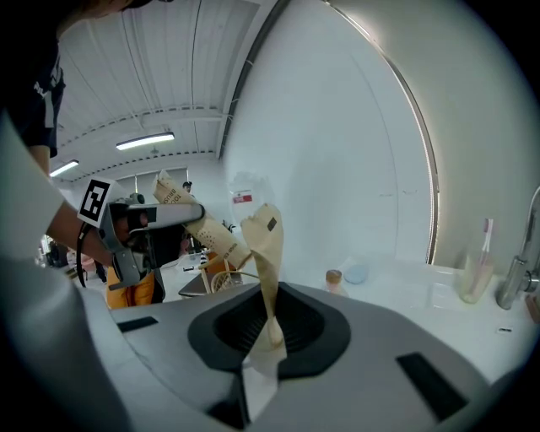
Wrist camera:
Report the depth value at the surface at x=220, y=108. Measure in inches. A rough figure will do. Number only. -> 76
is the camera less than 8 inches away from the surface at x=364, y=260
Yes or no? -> no
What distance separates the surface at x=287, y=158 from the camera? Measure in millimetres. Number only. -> 752
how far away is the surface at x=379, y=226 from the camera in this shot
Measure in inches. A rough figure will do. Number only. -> 13
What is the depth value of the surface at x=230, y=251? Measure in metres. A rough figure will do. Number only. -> 0.18
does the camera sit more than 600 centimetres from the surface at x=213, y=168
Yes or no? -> no
